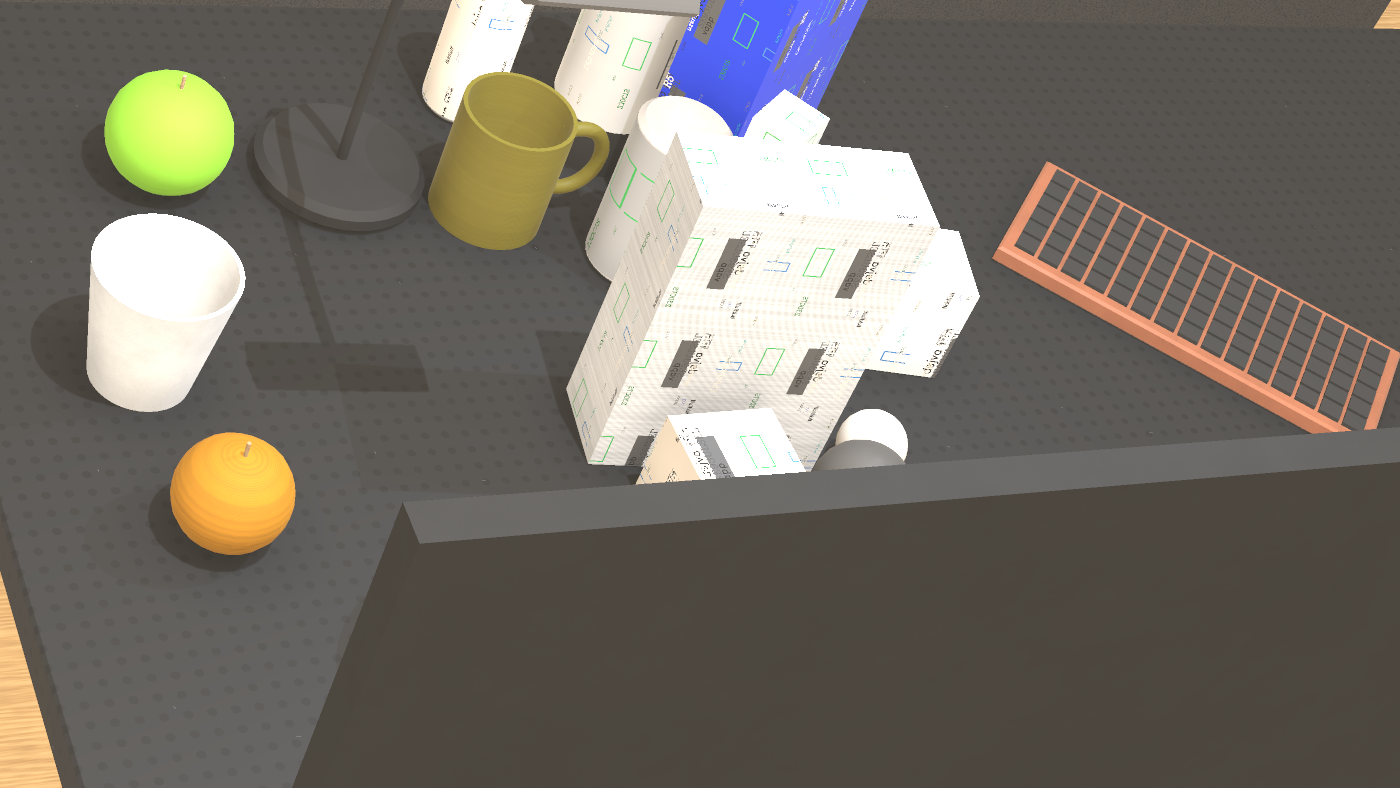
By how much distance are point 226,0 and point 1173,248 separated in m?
0.759

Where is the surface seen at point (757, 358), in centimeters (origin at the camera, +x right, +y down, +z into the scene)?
(3.5, -2.2, 166.9)

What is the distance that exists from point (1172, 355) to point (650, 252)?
0.512 meters

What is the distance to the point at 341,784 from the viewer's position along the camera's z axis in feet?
3.575

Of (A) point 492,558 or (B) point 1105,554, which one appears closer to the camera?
(A) point 492,558

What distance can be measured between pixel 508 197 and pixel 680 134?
0.219 metres

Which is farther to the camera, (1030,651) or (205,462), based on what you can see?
(205,462)

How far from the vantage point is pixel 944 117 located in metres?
2.099

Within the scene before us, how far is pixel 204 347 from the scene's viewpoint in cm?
158.2

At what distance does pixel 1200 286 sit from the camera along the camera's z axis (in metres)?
2.025

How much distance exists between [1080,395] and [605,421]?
400 millimetres

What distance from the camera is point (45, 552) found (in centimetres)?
151.3

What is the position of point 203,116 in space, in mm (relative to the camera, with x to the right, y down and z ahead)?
(-308, -172, 1705)

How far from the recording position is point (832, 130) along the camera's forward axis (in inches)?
80.23

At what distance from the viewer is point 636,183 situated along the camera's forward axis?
69.97 inches

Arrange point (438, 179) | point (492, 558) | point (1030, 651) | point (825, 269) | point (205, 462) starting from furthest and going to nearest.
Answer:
point (438, 179), point (825, 269), point (205, 462), point (1030, 651), point (492, 558)

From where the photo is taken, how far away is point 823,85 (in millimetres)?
1942
